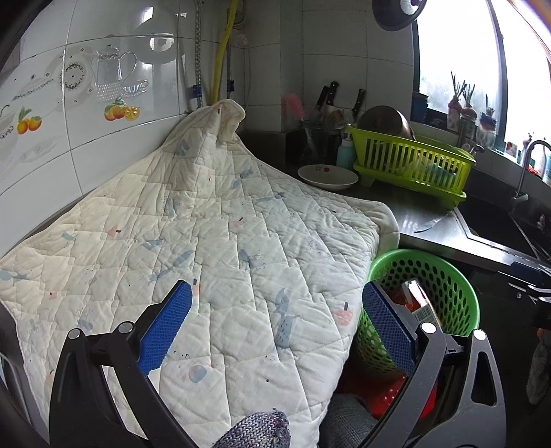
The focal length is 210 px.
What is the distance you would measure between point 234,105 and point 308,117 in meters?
0.37

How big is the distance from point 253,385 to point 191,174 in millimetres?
441

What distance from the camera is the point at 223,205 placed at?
495 mm

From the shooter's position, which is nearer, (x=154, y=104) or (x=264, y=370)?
(x=264, y=370)

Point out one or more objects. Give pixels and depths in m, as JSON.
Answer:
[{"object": "cream quilted cloth", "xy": [192, 241], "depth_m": 0.380}]

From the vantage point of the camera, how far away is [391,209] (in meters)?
0.51

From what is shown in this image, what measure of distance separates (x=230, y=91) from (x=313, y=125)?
334 millimetres

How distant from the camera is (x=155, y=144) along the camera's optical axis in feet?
1.53

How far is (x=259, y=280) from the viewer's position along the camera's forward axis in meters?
0.30

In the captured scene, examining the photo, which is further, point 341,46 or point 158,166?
point 341,46

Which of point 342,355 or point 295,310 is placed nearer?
point 342,355

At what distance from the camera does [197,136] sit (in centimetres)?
45.9

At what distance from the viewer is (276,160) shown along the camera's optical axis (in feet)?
2.60

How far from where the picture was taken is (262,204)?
493mm

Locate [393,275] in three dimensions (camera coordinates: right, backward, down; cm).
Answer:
(27.0, -43.2, 12.2)

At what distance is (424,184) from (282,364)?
60.2 cm

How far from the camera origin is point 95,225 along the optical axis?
0.34 meters

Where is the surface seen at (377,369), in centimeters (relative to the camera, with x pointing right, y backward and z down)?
(20.6, -32.4, 30.3)
